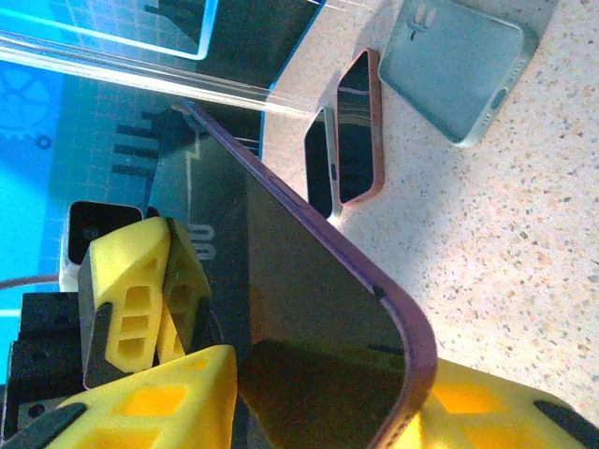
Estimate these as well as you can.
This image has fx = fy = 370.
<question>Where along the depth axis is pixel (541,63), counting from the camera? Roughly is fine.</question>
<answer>The range from the camera to pixel (541,63) is 0.20 meters.</answer>
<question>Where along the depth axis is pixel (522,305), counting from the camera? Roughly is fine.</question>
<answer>The range from the camera to pixel (522,305) is 0.19 meters.</answer>
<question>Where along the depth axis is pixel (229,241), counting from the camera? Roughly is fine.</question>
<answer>The range from the camera to pixel (229,241) is 0.11 meters.</answer>
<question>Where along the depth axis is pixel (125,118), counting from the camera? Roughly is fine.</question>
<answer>The range from the camera to pixel (125,118) is 0.77 meters.</answer>
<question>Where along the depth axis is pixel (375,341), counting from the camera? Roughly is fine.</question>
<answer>The range from the camera to pixel (375,341) is 0.06 meters.</answer>
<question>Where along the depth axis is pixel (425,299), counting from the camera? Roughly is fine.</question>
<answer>The range from the camera to pixel (425,299) is 0.26 meters.</answer>
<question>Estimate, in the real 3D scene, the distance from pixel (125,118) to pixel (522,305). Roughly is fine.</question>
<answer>Pixel (125,118) and pixel (522,305) sit about 0.81 meters from each other.</answer>
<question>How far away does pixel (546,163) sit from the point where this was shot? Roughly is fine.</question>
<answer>The depth at pixel (546,163) is 0.19 meters.</answer>
